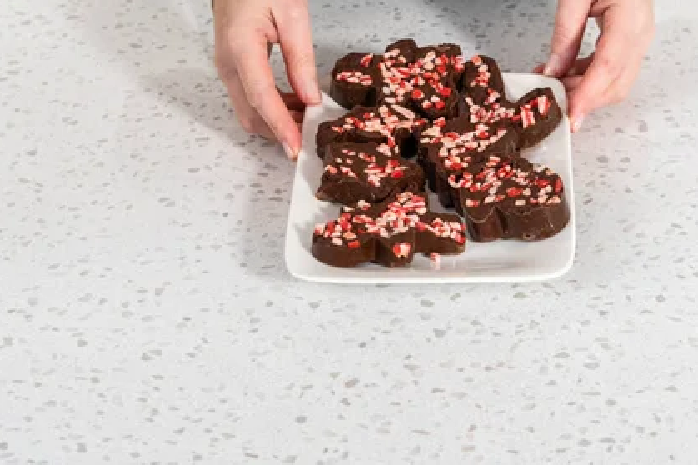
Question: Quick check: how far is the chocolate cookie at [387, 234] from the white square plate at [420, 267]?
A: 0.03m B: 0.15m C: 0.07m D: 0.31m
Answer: A: 0.03m

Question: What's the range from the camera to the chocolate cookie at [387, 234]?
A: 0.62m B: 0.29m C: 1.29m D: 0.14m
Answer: C: 1.29m

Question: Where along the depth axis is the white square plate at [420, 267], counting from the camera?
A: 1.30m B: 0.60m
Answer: A: 1.30m

